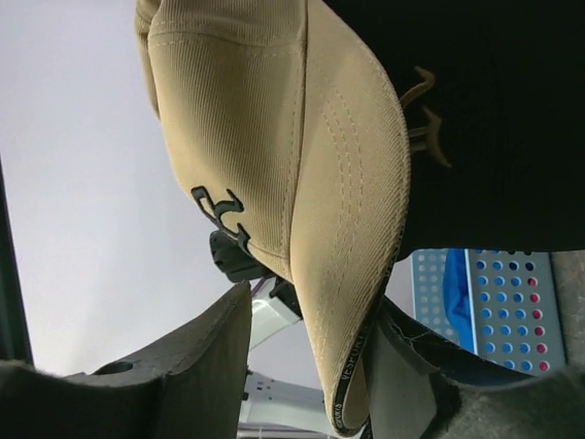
In the left-right direction, the blue fabric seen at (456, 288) is displaced from the claw by 0.167 m to the right.
In the gripper's forward direction, the gap from the tips to the tan cap measures 0.061 m.
In the gripper's forward direction, the gap from the tips to the blue fabric measures 0.165 m.
